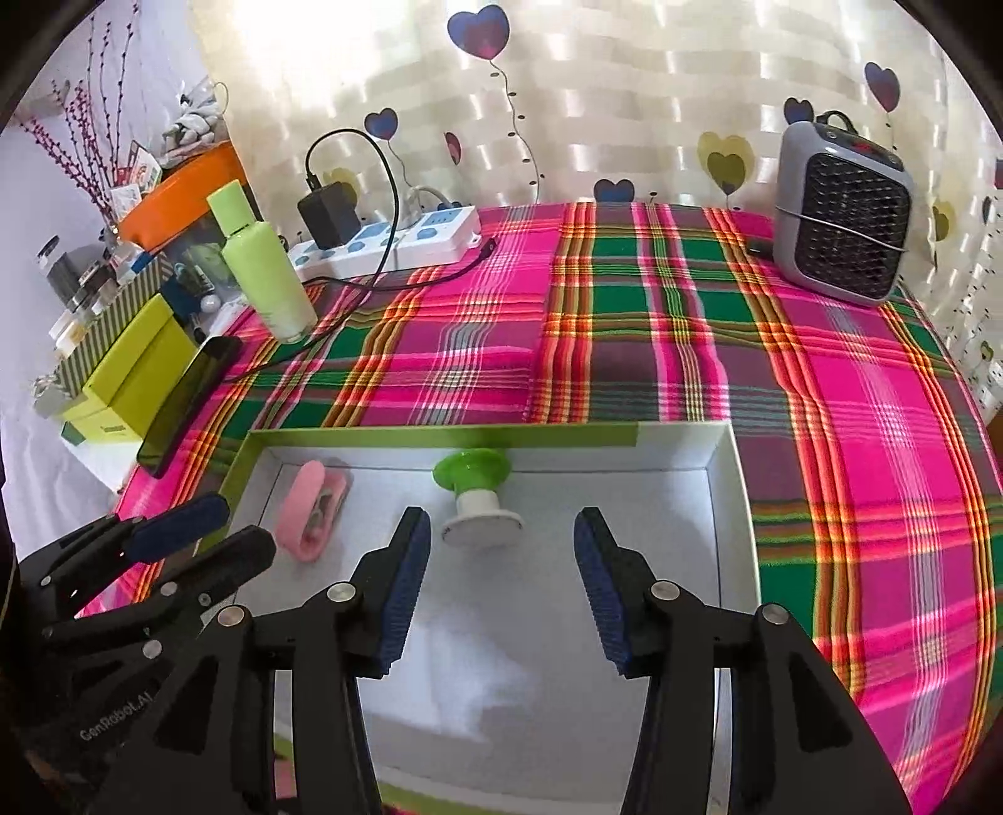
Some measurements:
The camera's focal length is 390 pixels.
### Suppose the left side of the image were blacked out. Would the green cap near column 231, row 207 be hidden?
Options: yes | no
yes

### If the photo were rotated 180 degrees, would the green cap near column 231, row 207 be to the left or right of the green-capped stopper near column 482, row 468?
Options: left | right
right

